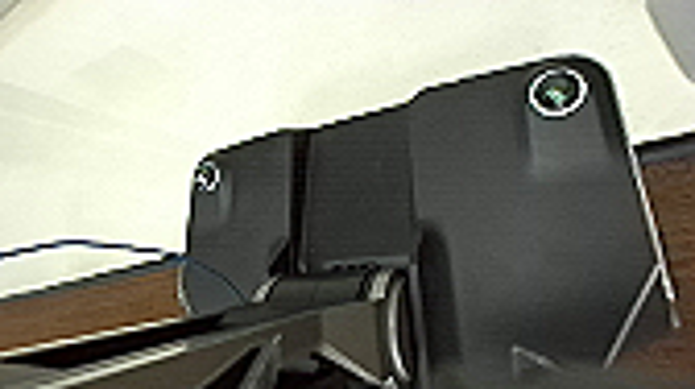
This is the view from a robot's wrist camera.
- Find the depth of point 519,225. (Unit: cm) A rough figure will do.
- About 41 centimetres.
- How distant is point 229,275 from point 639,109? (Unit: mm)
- About 712 millimetres.
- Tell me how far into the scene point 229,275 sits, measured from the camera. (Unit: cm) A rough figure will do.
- About 58 centimetres.
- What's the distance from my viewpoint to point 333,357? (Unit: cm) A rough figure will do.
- About 31 centimetres.
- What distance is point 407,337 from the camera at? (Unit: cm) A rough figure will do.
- About 39 centimetres.
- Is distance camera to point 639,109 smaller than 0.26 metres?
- No.
